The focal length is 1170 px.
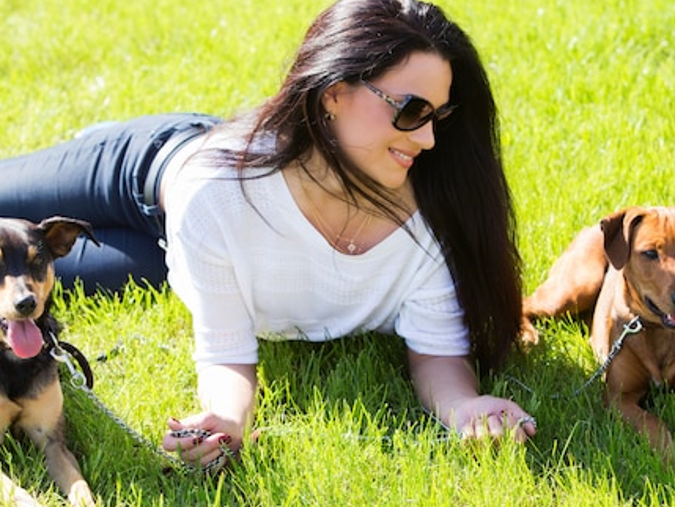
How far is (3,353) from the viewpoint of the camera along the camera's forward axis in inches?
164

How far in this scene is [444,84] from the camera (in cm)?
413

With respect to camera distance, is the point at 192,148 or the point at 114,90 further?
the point at 114,90

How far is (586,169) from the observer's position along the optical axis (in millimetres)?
6141

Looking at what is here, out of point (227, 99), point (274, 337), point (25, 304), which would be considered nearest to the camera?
point (25, 304)

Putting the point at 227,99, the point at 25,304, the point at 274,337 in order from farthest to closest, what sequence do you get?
the point at 227,99
the point at 274,337
the point at 25,304

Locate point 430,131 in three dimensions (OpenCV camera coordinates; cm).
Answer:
(32, -42, 411)

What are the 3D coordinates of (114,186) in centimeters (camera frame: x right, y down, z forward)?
(-99, -30, 519)

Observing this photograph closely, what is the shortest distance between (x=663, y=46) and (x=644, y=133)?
121 cm

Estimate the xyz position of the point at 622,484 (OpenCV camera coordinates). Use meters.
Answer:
(0.96, 0.78, 3.96)

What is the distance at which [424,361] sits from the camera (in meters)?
4.54

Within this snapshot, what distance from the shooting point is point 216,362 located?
14.4 ft

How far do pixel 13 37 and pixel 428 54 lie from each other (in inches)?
206

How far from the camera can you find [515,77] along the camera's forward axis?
7210mm

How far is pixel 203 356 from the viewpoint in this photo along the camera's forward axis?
4.42 meters

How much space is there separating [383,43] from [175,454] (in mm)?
1591

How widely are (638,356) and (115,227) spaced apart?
2.40m

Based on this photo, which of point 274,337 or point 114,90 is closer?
point 274,337

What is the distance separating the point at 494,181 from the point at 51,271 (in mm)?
1683

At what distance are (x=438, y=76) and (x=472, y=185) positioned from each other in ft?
1.66

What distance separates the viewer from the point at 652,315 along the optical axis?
4.56 metres

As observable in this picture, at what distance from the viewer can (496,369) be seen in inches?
182

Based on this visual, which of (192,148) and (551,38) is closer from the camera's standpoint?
(192,148)
